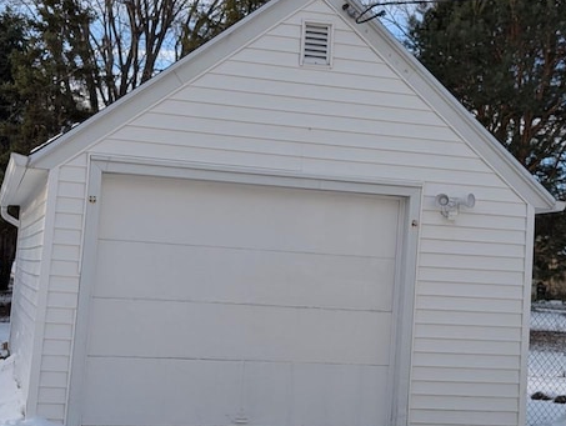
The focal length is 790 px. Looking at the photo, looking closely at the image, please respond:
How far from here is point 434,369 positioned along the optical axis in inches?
307

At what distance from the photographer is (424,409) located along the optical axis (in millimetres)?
7765

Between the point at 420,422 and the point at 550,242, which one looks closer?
the point at 420,422

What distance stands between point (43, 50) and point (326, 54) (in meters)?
15.9

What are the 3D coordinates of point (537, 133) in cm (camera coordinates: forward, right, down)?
(2335, 743, -232)

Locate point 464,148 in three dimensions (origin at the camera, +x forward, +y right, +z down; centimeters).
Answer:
(804, 182, -65)

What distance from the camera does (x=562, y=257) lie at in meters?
24.8

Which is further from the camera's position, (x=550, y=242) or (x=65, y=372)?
(x=550, y=242)

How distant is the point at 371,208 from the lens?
26.3ft

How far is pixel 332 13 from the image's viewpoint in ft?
25.6

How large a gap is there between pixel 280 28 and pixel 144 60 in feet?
53.9

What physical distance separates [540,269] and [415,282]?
18508 mm

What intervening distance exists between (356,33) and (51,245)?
11.6 ft

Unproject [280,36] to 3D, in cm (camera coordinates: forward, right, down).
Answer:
(769, -2, -169)

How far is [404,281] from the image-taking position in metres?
7.88

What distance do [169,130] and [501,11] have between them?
1746 cm

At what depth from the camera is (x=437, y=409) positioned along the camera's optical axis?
7.80 meters

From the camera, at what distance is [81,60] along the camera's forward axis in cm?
2165

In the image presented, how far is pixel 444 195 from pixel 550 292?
35515mm

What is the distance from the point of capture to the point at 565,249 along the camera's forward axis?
80.0ft

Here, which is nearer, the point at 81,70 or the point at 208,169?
the point at 208,169
